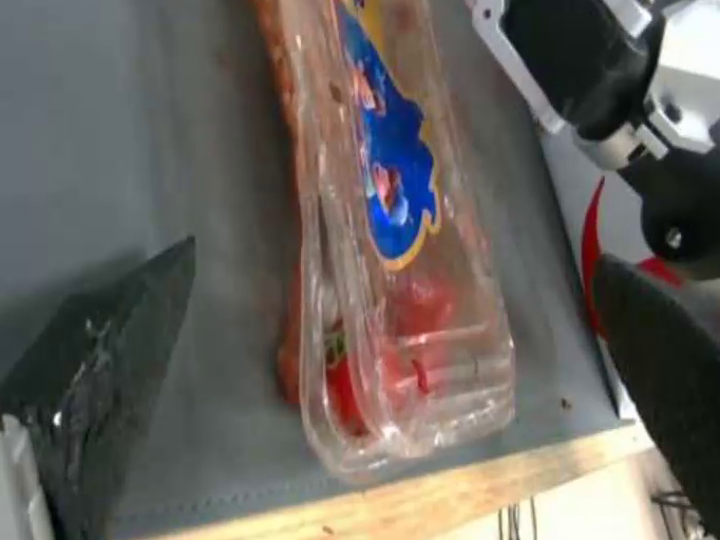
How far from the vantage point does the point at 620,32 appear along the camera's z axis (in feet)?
0.54

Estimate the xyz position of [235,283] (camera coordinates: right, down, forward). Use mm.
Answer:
(-36, 3, 150)

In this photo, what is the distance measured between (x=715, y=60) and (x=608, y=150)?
0.04m

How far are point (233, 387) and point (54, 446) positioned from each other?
6.8 cm

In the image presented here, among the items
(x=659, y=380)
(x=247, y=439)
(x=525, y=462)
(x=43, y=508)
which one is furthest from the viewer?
(x=525, y=462)

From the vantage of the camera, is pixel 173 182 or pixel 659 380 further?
pixel 173 182

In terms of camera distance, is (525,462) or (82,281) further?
(525,462)

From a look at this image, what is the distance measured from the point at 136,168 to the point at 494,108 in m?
0.28

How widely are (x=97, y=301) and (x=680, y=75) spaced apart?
0.18 m

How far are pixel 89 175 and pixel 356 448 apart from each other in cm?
8.6

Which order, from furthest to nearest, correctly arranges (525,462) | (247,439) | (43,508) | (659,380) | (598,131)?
(525,462) > (598,131) > (247,439) > (659,380) > (43,508)

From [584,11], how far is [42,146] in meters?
0.16

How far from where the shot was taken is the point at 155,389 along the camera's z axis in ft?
0.34

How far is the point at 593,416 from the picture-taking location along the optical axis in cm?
33.9

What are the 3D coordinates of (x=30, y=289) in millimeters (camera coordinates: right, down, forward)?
(-72, 3, 109)

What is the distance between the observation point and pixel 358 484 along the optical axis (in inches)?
6.33

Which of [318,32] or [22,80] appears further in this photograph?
[318,32]

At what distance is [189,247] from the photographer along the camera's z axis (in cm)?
12.6

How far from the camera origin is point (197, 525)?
0.12 metres

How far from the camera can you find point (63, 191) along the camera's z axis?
121 millimetres

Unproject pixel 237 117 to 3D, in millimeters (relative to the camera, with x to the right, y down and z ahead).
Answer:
(-41, -38, 171)

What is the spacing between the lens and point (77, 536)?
0.08 meters

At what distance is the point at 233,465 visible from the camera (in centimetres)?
13.2
